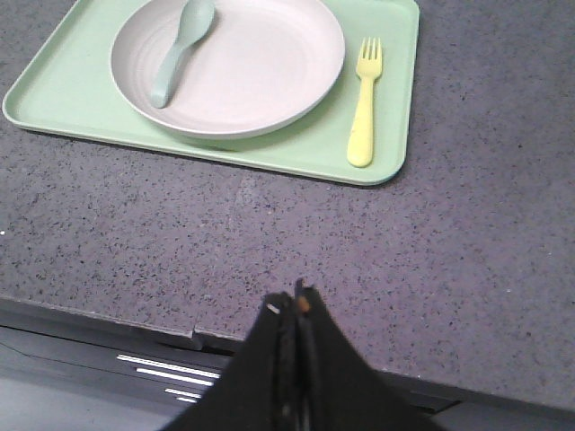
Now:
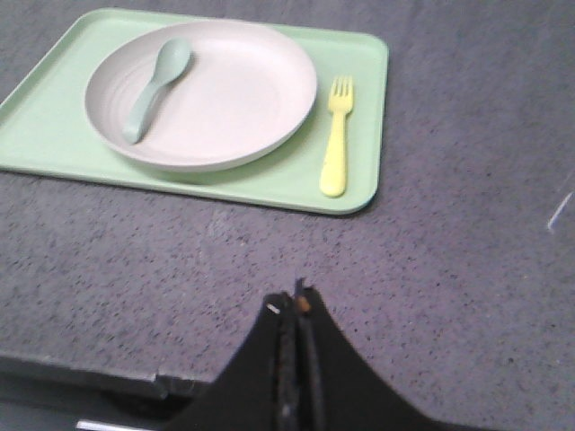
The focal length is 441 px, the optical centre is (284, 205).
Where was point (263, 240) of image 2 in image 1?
[290, 208]
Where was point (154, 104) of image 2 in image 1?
[180, 65]
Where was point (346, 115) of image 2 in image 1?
[374, 80]
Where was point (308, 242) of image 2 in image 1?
[334, 212]
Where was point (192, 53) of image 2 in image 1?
[216, 11]
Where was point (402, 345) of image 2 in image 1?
[424, 315]
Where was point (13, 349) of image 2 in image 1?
[58, 307]
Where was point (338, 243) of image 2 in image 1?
[364, 214]
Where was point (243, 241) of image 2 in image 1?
[270, 209]
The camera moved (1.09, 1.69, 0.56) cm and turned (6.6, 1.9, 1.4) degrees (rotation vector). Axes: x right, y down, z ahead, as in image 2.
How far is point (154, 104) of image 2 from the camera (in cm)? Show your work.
In image 1: (180, 65)
Lens distortion: small
Corrected for the turn = (180, 65) rotated by (-6.6, -1.9, -1.4) degrees = (165, 121)
Shift in y = 121 - 104 = 17 px
Pixels from centre = 121 - 205 = -84 px
Depth = (focal length × move down - pixels from centre × move ahead) / shift = (441 × 1.69 - (-84) × 0.56) / 17 = (745.29 - (-47.04)) / 17 = 792.33 / 17 = 46.6 cm
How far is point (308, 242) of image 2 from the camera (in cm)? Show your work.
In image 1: (334, 212)
Lens distortion: small
Corrected for the turn = (334, 212) rotated by (-6.6, -1.9, -1.4) degrees = (320, 262)
Shift in y = 262 - 242 = 20 px
Pixels from centre = 262 - 205 = 57 px
Depth = (focal length × move down - pixels from centre × move ahead) / shift = (441 × 1.69 - 57 × 0.56) / 20 = (745.29 - 31.92) / 20 = 713.37 / 20 = 35.7 cm
